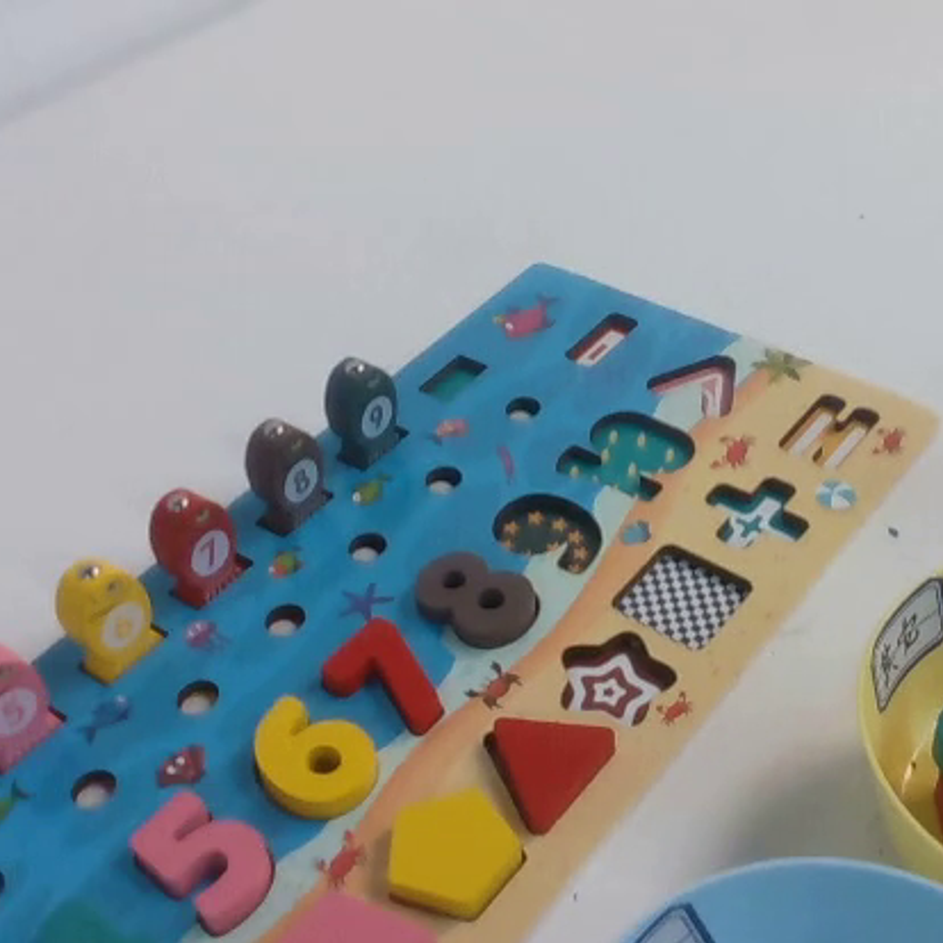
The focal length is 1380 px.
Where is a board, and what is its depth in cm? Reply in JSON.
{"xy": [110, 894], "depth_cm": 37.7}
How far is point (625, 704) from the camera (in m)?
0.412
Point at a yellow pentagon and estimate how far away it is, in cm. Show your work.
Pixel: (454, 848)
Opposite edges: (393, 847), (522, 858)
Apparent span = √((522 - 393)² + (858 - 847)²) = 129 px
True span ≈ 3.4 cm
Depth = focal length × true span / apparent span = 1380 × 3.4 / 129 = 36.4 cm
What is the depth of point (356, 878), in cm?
36.2
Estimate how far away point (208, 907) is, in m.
0.354
